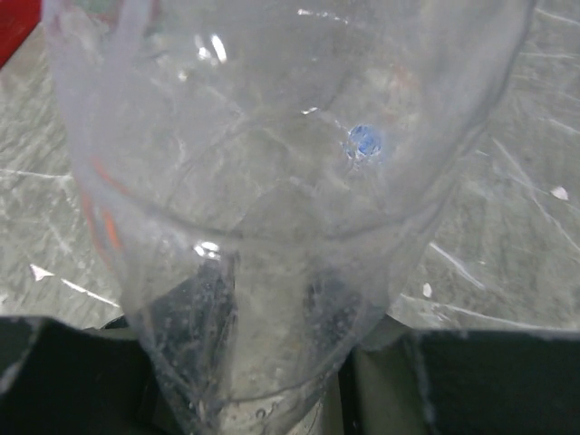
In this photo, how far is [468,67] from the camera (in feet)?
0.90

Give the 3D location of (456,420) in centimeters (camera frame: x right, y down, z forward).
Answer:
(1.6, 1.9, 3.4)

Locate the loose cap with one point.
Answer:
(362, 141)

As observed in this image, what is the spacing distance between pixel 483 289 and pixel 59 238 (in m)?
0.32

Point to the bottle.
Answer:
(273, 227)

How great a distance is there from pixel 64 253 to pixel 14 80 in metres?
0.25

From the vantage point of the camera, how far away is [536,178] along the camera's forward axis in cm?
23.1

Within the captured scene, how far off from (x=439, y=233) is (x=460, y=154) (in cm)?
6.8

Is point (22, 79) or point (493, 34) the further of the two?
point (22, 79)

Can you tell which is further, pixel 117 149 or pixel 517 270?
pixel 117 149

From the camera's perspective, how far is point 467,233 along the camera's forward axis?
0.744ft

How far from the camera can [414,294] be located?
8.60 inches

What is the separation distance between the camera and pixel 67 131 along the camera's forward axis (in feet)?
1.11

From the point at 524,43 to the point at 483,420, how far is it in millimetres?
330

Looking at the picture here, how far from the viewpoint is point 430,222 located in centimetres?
24.5

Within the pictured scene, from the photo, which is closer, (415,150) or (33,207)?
(415,150)

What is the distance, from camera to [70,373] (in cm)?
4.3

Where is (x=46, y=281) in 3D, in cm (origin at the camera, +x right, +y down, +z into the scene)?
(-19.3, 4.9, 28.0)

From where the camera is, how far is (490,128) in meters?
0.25
